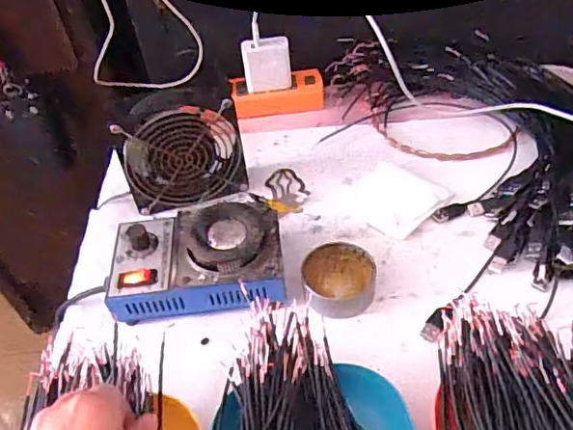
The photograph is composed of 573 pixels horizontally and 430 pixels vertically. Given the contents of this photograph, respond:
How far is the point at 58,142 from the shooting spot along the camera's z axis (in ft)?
2.424

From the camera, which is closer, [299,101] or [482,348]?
[482,348]

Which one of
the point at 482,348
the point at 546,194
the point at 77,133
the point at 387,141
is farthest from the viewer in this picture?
the point at 77,133

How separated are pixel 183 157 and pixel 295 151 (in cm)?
14.3

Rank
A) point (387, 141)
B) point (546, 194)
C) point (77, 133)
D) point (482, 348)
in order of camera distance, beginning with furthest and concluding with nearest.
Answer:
point (77, 133)
point (387, 141)
point (546, 194)
point (482, 348)

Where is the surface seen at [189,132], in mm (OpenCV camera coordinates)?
(-95, -81, 543)

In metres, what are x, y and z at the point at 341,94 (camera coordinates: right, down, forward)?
(0.068, -0.149, 0.681)

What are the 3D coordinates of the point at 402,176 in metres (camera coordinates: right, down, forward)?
(0.122, -0.040, 0.583)

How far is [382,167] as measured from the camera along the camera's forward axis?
1.960 ft

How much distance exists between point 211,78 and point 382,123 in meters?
0.209

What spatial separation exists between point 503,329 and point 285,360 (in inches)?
6.19

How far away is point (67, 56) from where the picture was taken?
0.681 m

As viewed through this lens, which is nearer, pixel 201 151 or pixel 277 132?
pixel 201 151

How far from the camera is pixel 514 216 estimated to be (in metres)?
0.512

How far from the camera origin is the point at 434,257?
1.671 ft

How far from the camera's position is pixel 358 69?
68.5cm

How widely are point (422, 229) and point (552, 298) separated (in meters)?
0.127

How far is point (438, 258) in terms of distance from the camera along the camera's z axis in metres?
0.508

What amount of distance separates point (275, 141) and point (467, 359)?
1.148 feet

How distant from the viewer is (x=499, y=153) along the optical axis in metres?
0.593

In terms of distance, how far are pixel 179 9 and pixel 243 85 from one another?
0.124m

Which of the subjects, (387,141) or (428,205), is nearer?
(428,205)

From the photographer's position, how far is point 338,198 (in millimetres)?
573
